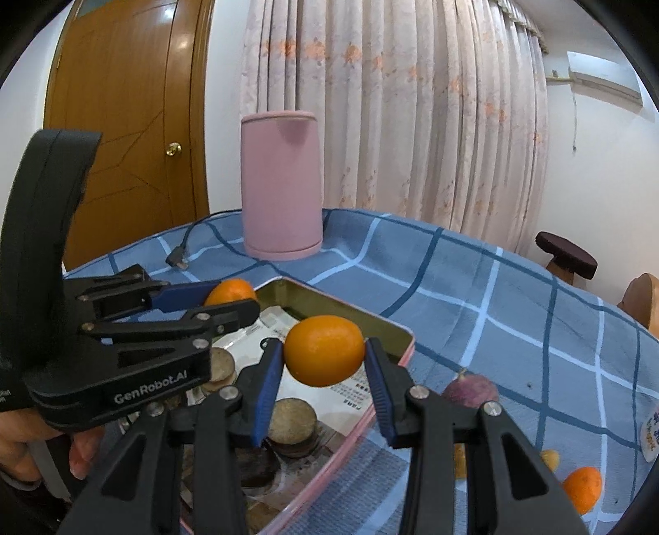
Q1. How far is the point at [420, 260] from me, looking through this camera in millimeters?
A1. From the lens, the point at [420, 260] is about 351 millimetres away.

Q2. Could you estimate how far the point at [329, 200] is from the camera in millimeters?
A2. The point at [329, 200] sits 1078 millimetres from the camera.

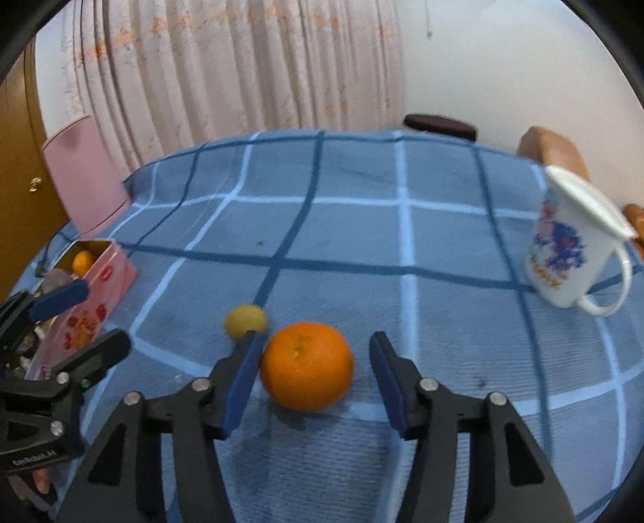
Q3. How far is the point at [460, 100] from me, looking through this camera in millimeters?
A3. From the lens, the point at [460, 100] is about 1486 millimetres away.

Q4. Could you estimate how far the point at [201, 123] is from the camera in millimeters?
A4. The point at [201, 123] sits 902 millimetres from the camera.

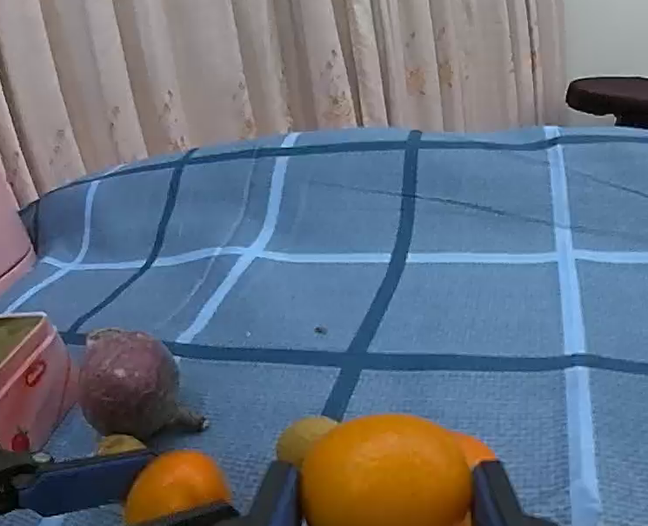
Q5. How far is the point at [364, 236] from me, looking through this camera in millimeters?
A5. From the lens, the point at [364, 236] is about 361 millimetres away.

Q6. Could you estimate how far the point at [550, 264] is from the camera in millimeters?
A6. The point at [550, 264] sits 293 millimetres from the camera.

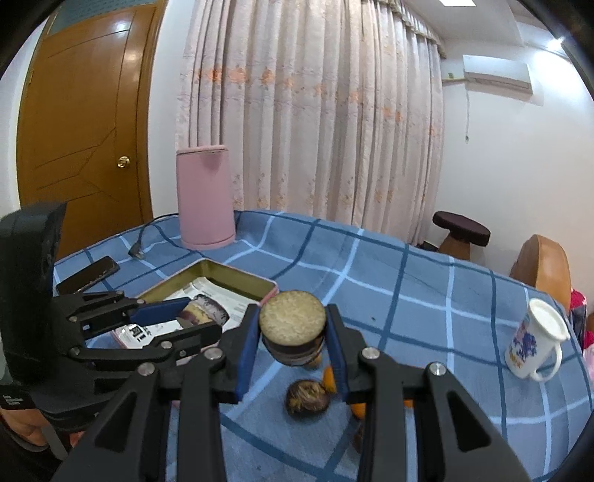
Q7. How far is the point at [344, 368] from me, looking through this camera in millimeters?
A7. From the lens, the point at [344, 368] is about 72 millimetres away.

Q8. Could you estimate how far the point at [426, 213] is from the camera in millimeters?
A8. The point at [426, 213] sits 2156 millimetres from the camera.

